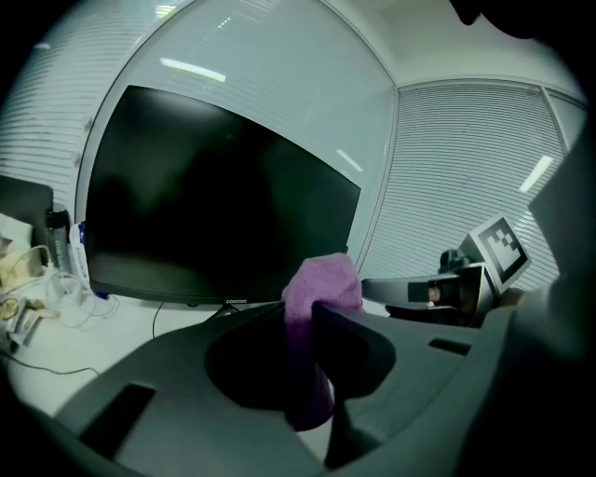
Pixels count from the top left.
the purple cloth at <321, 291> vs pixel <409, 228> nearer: purple cloth at <321, 291>
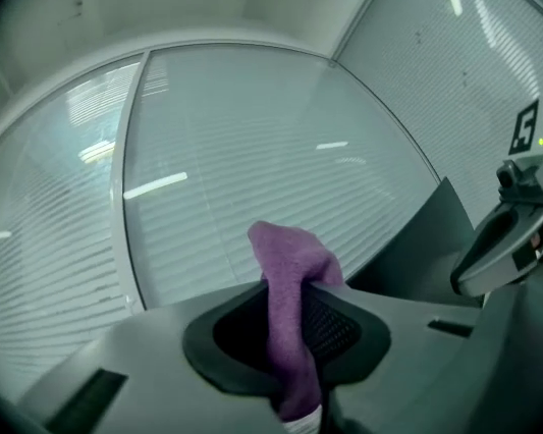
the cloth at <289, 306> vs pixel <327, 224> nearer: cloth at <289, 306>
